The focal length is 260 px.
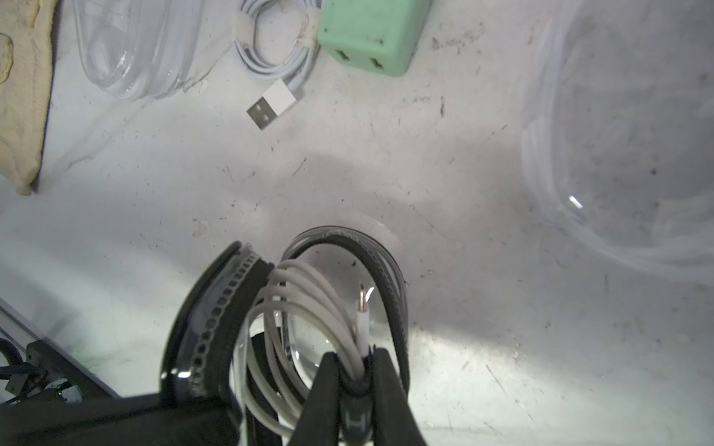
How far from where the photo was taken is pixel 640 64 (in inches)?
3.79

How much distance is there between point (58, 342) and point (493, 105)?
45.8 centimetres

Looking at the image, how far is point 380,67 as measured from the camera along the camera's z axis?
121 mm

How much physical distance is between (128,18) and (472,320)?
10.05 inches

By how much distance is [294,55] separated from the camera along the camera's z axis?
0.139 metres

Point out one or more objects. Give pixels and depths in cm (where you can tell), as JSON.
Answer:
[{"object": "coiled white cable", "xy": [301, 311]}, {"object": "black-rimmed case", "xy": [214, 323], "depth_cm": 7.0}]

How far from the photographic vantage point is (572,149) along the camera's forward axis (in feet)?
0.345

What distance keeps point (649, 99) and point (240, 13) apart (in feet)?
0.652

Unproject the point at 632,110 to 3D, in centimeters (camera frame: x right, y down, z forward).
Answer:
(10.5, -4.0, 9.8)

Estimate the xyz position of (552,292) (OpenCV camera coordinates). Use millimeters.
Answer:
(84, 28, 112)

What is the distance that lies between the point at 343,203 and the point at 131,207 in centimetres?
19.6

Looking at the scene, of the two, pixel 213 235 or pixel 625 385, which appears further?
pixel 213 235

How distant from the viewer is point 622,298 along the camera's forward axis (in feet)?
0.341

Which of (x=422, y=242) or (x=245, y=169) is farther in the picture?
(x=245, y=169)

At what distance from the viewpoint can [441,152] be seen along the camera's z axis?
123 mm

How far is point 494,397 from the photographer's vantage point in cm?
12.3

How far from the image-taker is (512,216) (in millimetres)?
115

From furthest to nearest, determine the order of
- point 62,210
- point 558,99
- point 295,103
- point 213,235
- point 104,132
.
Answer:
point 62,210
point 104,132
point 213,235
point 295,103
point 558,99
